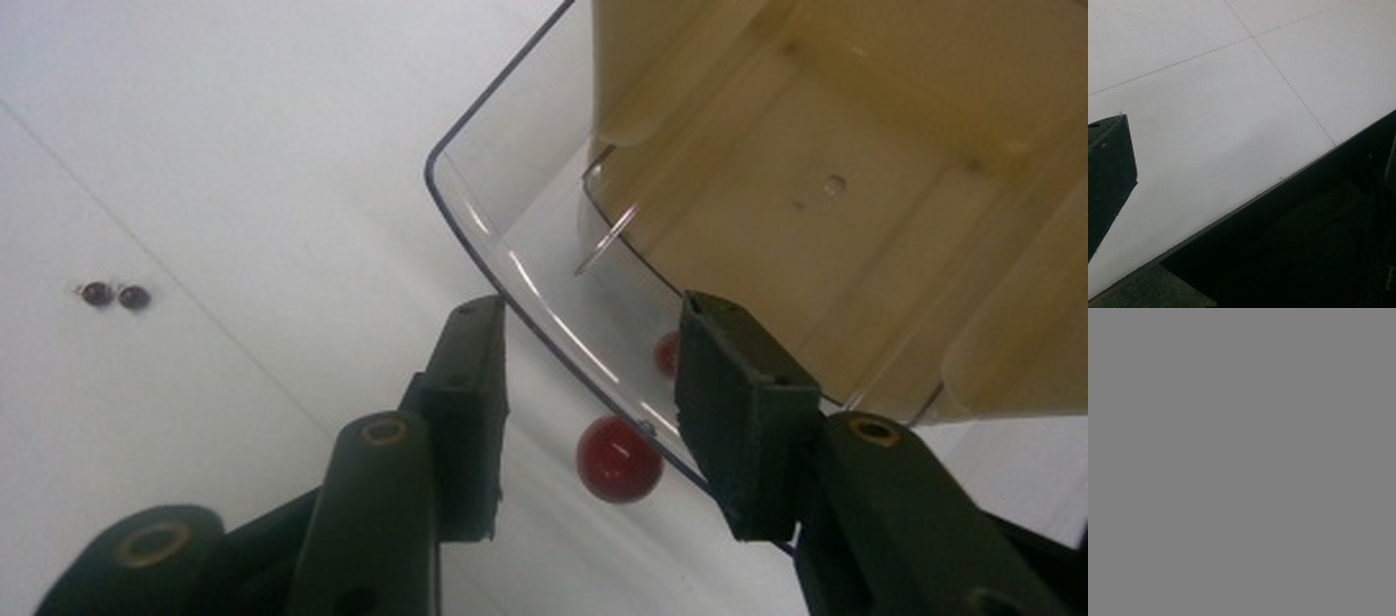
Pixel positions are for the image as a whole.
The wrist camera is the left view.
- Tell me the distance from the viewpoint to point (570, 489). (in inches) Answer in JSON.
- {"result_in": 9.2}
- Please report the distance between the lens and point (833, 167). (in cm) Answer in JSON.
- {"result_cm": 24.6}
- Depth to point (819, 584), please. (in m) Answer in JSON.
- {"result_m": 0.066}
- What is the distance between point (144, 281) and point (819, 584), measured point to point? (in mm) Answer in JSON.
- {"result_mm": 302}
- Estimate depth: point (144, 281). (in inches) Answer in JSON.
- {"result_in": 10.4}
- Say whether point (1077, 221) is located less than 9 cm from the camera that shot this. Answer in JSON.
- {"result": false}
